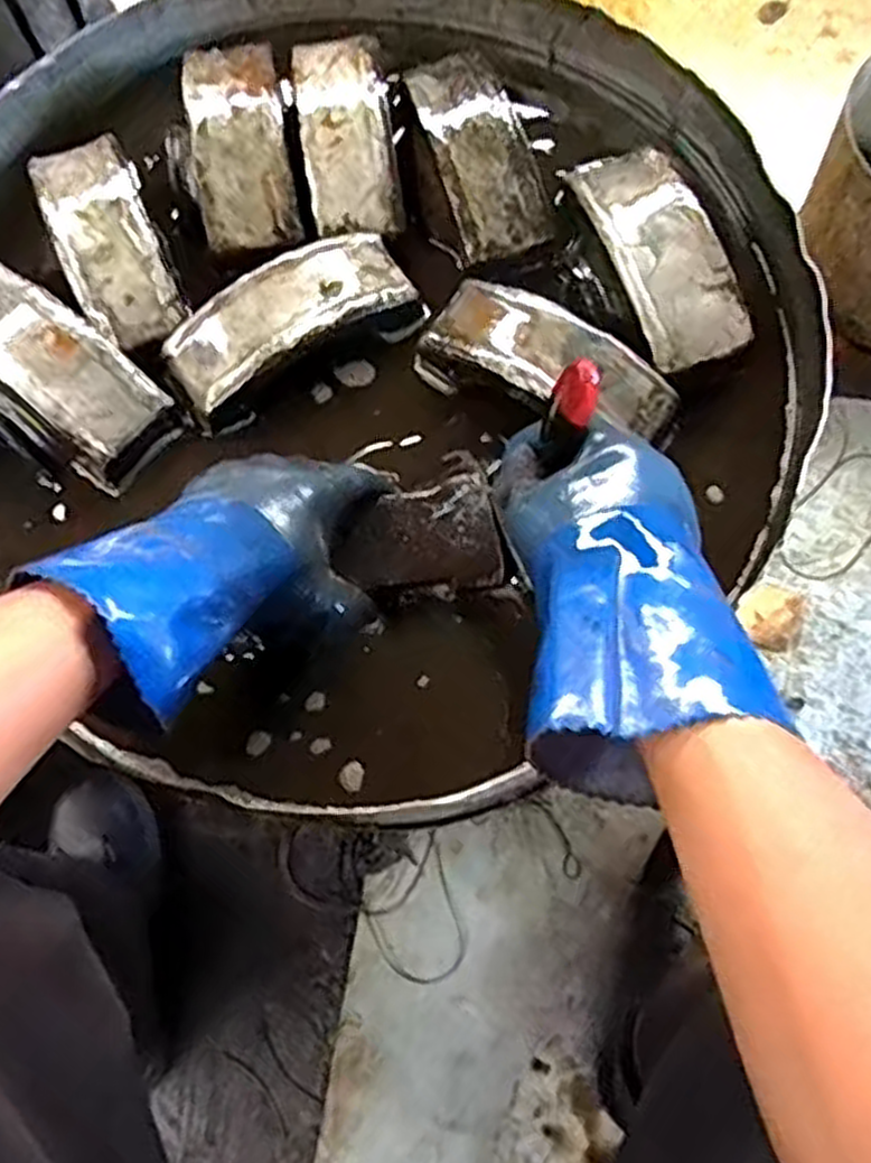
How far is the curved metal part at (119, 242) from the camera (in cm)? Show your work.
Edges: (71, 148), (146, 343)
Physical span ≈ 13.6 cm
Span in the image = sqrt((146 - 71)^2 + (343 - 148)^2) = 209 px
Focal length ≈ 890 px
Depth = focal length * physical span / span in the image = 890 * 13.6 / 209 = 57.9 cm
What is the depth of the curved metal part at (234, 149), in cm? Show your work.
Edges: (215, 47), (251, 249)
Physical span ≈ 13.7 cm
Span in the image = sqrt((251 - 215)^2 + (249 - 47)^2) = 205 px
Depth = focal length * physical span / span in the image = 890 * 13.7 / 205 = 59.5 cm
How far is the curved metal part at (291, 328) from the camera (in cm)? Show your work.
Edges: (174, 389), (397, 265)
Physical span ≈ 16.3 cm
Span in the image = sqrt((397 - 174)^2 + (389 - 265)^2) = 255 px
Depth = focal length * physical span / span in the image = 890 * 16.3 / 255 = 56.9 cm
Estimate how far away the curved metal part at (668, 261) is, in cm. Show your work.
Edges: (612, 156), (713, 361)
Physical span ≈ 14.3 cm
Span in the image = sqrt((713 - 612)^2 + (361 - 156)^2) = 229 px
Depth = focal length * physical span / span in the image = 890 * 14.3 / 229 = 55.6 cm
